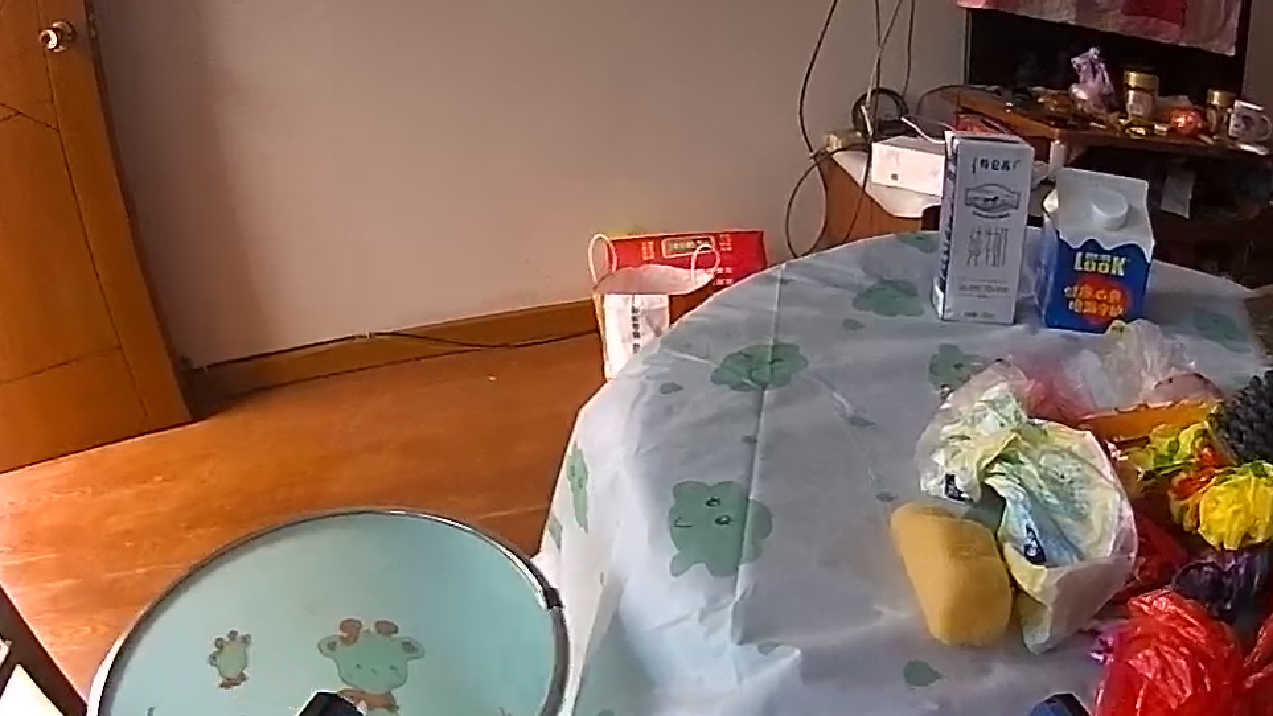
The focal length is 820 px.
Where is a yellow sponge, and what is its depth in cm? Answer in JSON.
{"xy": [952, 558], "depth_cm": 29.5}
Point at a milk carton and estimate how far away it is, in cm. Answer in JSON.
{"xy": [989, 165], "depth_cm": 48.7}
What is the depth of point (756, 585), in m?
0.326
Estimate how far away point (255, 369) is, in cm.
178.2
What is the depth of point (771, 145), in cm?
179.6
